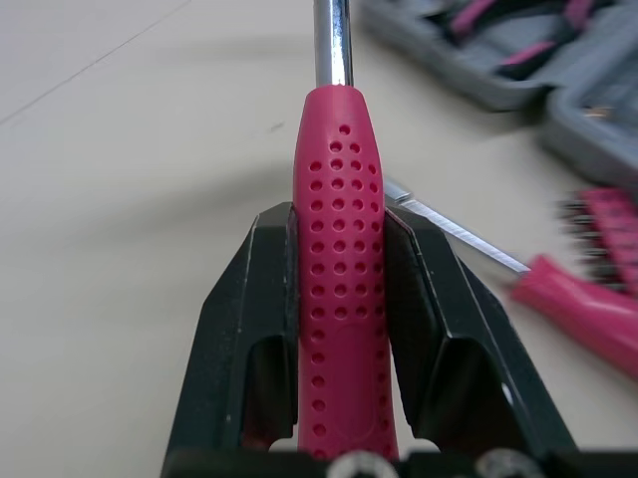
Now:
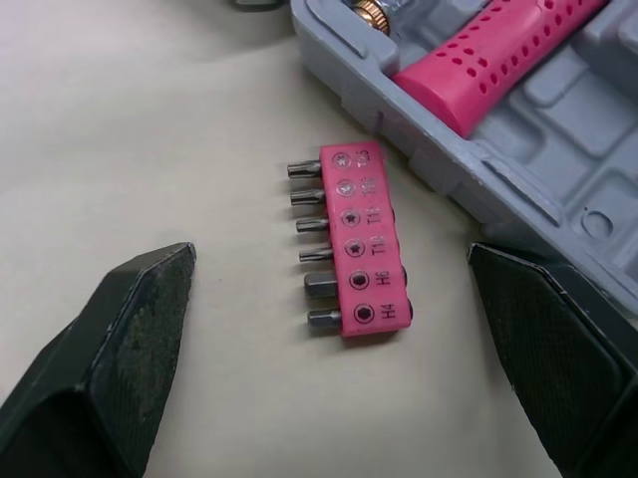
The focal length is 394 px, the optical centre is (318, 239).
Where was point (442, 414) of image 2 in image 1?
out of view
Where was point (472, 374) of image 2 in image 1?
out of view
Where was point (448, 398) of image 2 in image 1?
out of view
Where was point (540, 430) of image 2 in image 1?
on the gripper
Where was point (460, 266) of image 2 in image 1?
out of view
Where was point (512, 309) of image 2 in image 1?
on the gripper
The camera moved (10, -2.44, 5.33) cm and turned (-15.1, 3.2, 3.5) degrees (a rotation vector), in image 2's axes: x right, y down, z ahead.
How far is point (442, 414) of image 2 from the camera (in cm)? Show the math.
Same point in image 1: out of view, so can't triangulate
Estimated depth ≈ 9.3 cm
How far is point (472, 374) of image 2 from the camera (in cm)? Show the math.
Same point in image 1: out of view, so can't triangulate
Estimated depth ≈ 9.5 cm
